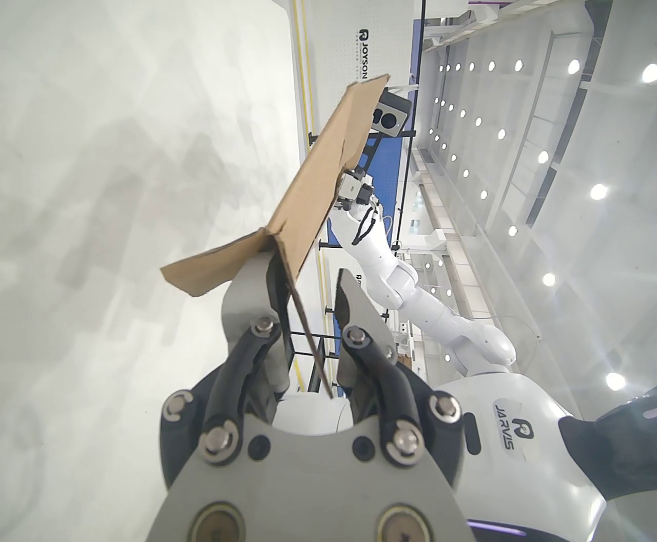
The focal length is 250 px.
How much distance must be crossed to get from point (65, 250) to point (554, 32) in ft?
20.096

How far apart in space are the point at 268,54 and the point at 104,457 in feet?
1.893

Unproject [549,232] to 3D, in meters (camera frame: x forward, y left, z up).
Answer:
(3.662, -3.703, 0.666)

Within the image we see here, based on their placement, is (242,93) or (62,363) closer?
(62,363)

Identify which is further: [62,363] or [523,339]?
[523,339]

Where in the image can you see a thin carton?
(319, 175)

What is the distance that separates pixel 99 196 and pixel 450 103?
7963 millimetres

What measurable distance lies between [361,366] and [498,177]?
6037 millimetres

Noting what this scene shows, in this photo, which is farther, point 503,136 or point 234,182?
point 503,136

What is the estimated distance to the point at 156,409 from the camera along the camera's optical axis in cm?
23.5

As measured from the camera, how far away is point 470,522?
348 millimetres

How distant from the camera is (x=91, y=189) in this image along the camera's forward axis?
0.522ft

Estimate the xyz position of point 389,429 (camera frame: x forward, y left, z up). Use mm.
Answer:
(60, -19, -38)

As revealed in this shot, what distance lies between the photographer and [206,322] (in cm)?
31.1

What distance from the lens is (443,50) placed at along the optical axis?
538.9 centimetres

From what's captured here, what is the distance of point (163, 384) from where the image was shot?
243mm

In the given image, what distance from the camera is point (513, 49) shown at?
13.129 ft

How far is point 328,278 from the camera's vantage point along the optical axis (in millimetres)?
4105
